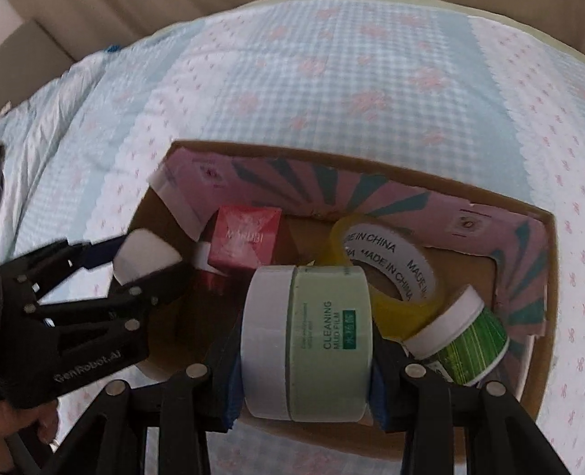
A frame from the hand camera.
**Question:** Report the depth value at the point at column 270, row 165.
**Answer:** 0.216 m

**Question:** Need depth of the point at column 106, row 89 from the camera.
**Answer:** 0.571 m

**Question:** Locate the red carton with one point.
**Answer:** column 244, row 237

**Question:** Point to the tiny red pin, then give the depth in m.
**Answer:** I don't see the tiny red pin anywhere in the frame.

